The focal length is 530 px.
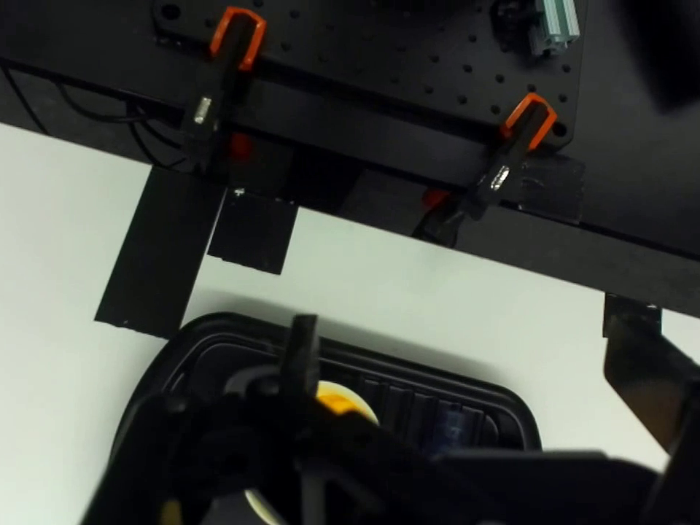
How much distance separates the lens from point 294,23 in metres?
0.363

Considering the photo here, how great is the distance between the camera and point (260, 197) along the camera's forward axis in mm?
366

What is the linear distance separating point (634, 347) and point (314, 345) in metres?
0.085

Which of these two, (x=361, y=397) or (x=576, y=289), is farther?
(x=576, y=289)

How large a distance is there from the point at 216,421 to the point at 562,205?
34.0cm

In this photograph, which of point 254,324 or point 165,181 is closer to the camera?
point 254,324

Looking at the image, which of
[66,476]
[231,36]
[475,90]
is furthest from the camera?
[475,90]

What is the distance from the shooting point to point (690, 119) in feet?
1.401

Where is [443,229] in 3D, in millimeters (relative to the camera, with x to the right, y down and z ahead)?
(71, -25, 403)

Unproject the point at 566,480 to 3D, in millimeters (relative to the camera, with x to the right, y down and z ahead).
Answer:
(37, 37, 90)

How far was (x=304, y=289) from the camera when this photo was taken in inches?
14.06

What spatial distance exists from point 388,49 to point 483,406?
0.818ft

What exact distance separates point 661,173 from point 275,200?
296mm

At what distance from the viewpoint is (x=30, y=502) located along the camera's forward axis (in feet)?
0.986

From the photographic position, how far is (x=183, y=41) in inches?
13.90

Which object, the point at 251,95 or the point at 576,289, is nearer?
the point at 251,95

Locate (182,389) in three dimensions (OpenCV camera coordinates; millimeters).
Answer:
(-100, 75, 320)

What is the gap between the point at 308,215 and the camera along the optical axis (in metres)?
0.369

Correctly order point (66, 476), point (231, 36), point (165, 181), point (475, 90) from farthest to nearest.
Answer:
point (475, 90), point (165, 181), point (231, 36), point (66, 476)

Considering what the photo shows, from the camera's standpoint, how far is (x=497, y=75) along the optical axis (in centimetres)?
38.6

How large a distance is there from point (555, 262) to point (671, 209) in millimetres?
781

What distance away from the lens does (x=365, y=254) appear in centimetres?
37.0

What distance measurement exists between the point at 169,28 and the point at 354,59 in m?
0.122
